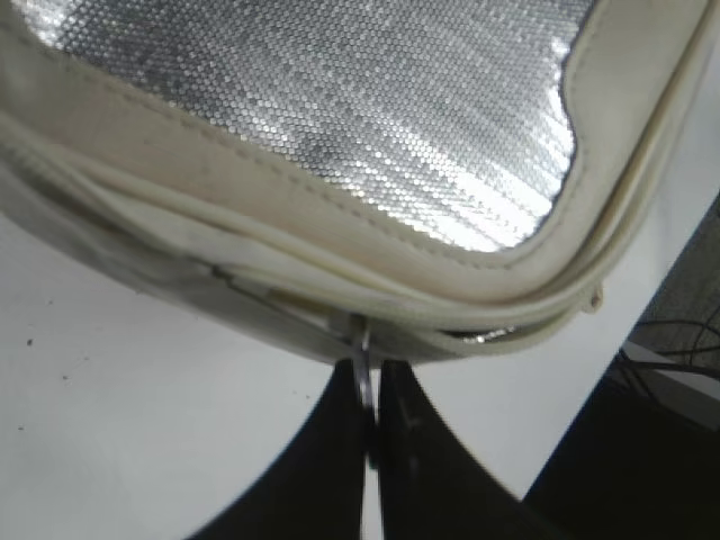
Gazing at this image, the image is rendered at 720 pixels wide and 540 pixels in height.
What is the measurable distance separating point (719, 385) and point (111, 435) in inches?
22.69

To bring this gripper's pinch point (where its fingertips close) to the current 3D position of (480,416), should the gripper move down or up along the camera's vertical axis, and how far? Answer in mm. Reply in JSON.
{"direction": "down", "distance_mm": 45}

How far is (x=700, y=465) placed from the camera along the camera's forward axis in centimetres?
47.1

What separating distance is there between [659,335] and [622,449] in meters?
0.77

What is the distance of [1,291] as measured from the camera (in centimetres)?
21.9

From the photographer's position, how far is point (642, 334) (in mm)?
1155

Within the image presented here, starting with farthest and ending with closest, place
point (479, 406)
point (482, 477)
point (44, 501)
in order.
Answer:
1. point (479, 406)
2. point (44, 501)
3. point (482, 477)

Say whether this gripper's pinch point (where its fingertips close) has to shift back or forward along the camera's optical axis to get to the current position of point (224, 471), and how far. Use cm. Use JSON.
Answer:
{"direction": "forward", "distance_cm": 11.7}

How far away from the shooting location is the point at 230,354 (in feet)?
0.79

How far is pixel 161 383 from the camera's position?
9.14 inches

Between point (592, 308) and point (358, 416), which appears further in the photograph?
point (592, 308)

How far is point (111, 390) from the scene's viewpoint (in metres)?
0.23

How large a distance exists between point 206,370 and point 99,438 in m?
0.05

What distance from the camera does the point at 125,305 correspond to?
231mm

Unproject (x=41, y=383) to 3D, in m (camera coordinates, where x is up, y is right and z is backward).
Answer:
(-0.052, -0.126, -0.221)

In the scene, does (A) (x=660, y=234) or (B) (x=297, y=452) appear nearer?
(B) (x=297, y=452)

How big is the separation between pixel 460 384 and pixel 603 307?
88mm

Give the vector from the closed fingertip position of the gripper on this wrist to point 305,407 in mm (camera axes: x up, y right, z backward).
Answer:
(-34, -27, -127)

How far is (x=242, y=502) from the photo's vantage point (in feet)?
0.23

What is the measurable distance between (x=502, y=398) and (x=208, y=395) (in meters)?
0.14

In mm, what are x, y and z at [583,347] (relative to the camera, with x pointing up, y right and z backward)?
(-49, 114, -285)

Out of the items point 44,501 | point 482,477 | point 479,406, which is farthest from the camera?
point 479,406

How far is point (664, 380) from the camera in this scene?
0.61 metres

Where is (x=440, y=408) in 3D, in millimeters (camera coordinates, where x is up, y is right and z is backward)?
(-75, 38, -263)

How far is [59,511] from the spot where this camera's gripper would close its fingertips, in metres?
0.17

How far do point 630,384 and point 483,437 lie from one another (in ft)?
1.27

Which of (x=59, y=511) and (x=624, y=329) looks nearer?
(x=59, y=511)
